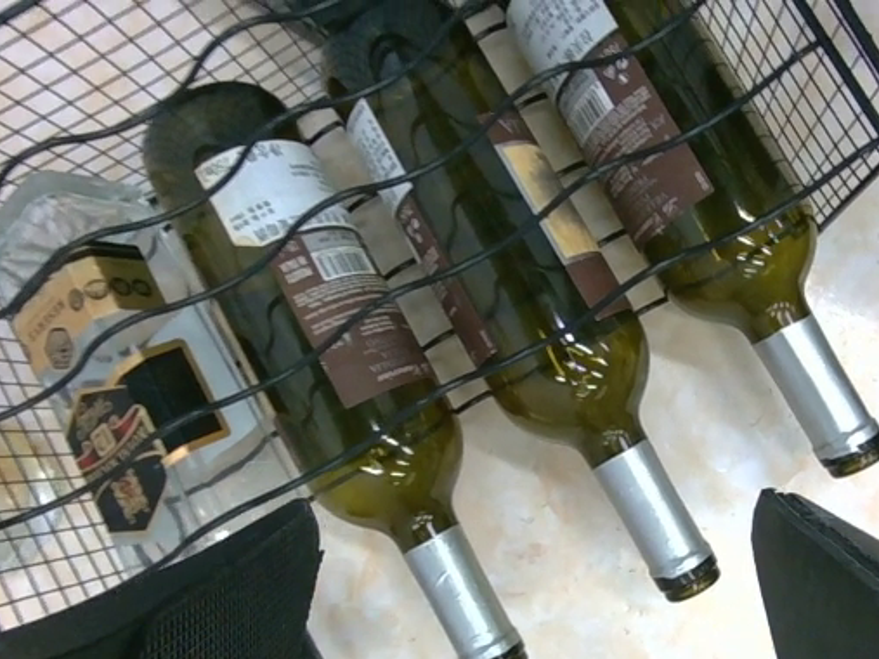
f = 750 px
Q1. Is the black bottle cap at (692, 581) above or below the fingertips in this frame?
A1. Below.

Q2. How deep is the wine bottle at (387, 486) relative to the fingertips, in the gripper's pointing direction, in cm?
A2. 10.3

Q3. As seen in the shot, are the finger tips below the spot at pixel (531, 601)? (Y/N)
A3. N.

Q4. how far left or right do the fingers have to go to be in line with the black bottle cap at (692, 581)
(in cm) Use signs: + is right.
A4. 6.3

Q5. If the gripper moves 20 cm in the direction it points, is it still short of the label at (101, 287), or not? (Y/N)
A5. N.

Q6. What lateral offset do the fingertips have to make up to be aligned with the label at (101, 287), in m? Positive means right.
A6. -0.193

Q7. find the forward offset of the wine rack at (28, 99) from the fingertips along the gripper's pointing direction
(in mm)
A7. 319

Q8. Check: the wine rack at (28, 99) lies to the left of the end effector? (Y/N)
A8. Y.

